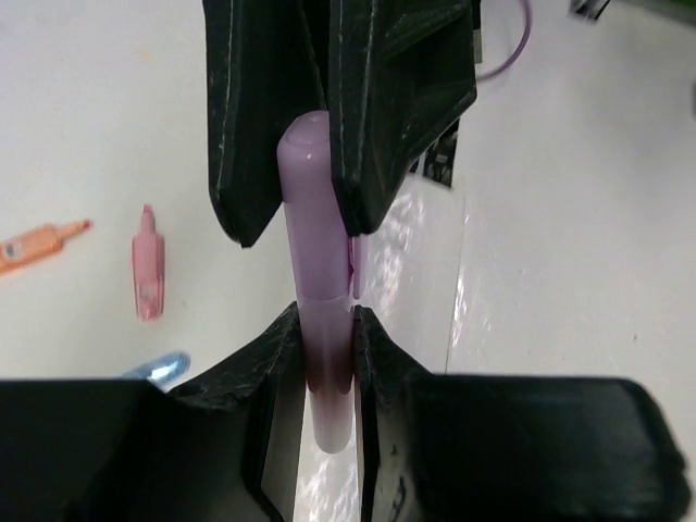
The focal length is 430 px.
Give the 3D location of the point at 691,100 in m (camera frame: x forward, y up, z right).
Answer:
(0.641, 0.249, 0.521)

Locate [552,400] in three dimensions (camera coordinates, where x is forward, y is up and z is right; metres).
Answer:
(0.034, -0.011, 0.016)

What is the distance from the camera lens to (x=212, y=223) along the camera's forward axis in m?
0.455

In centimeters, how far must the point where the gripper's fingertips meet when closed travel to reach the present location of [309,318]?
3.0

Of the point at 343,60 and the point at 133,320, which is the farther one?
the point at 133,320

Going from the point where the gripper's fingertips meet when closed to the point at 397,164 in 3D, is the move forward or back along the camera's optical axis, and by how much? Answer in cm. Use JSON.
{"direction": "back", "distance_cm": 5.4}

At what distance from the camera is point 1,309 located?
39.2cm

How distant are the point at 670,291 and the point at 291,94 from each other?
1.946ft

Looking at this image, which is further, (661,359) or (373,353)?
(661,359)

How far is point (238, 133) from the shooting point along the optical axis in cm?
8.4

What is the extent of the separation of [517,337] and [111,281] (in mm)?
428

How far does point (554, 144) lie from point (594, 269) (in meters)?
0.178

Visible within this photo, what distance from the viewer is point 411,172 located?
51.6cm

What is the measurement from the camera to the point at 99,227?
43.2cm

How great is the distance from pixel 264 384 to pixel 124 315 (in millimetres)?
386

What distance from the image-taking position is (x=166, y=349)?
1.327 feet

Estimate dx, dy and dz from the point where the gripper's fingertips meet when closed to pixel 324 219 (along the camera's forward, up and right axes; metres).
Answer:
(-0.054, 0.027, 0.001)

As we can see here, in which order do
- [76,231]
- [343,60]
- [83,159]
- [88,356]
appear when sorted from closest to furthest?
[343,60], [88,356], [76,231], [83,159]

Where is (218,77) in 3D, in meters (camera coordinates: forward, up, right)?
(0.087, 0.038, -0.027)

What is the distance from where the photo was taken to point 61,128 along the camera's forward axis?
46.1cm

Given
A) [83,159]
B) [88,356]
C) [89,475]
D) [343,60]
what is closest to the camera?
[89,475]

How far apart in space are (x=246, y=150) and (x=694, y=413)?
23.42 inches

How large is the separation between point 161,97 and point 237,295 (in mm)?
258

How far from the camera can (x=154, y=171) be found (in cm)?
46.3

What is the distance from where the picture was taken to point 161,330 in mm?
409

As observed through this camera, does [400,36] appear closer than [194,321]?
Yes

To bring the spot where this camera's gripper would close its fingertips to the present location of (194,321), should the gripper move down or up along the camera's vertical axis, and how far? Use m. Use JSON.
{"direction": "down", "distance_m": 0.039}
